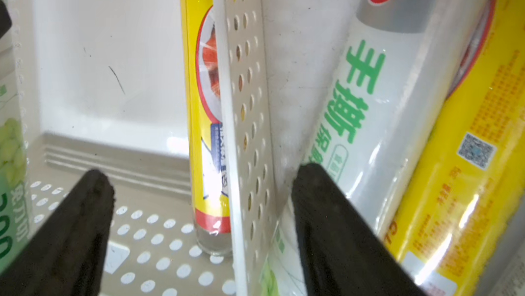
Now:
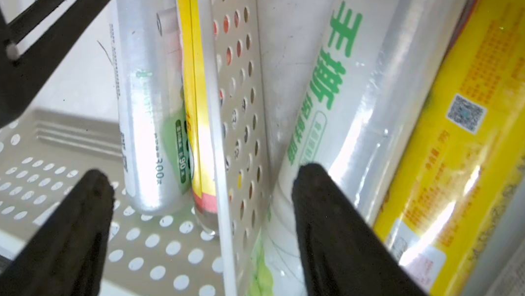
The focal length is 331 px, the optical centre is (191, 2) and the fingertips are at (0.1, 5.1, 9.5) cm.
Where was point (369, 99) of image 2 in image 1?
[382, 133]
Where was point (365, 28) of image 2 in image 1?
[388, 67]
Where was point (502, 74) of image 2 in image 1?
[511, 115]
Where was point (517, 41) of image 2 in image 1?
[524, 85]
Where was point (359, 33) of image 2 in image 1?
[383, 72]
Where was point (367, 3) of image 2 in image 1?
[390, 44]
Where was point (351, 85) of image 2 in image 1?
[374, 121]
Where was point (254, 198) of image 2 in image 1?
[262, 221]
